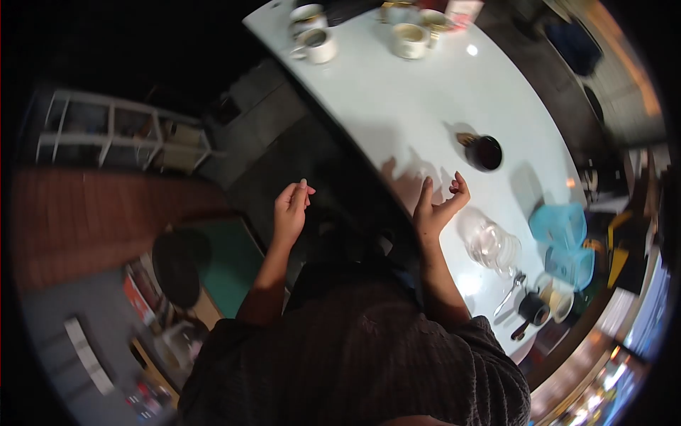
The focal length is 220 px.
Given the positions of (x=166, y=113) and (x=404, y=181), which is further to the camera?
(x=166, y=113)

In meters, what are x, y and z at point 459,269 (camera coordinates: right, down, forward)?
(0.277, 0.120, 0.461)

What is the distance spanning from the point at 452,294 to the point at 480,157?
0.955 ft

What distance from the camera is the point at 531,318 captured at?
412 millimetres

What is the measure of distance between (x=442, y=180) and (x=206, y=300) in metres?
0.909

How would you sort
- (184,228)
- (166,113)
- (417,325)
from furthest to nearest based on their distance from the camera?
(166,113) → (184,228) → (417,325)

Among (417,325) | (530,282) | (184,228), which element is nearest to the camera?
(417,325)

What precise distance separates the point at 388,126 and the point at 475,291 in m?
0.455

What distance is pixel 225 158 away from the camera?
1.461m

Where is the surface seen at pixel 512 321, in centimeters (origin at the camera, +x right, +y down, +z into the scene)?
(50.0, 30.2, 44.7)

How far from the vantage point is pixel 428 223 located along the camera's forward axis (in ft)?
1.236

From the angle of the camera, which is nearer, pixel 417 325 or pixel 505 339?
pixel 417 325

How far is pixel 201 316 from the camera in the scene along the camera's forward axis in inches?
28.56

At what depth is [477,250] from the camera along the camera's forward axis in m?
0.428

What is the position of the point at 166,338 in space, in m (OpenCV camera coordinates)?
(-0.648, 0.434, 0.508)

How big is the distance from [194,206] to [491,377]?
1373 mm

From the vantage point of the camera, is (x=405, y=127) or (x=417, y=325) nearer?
(x=417, y=325)

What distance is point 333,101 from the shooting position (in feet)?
1.522

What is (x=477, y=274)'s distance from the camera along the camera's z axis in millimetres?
457

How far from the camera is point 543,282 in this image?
1.403ft

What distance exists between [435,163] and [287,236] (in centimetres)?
35.1

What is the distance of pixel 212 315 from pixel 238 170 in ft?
3.467

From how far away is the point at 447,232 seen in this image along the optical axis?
46.0cm
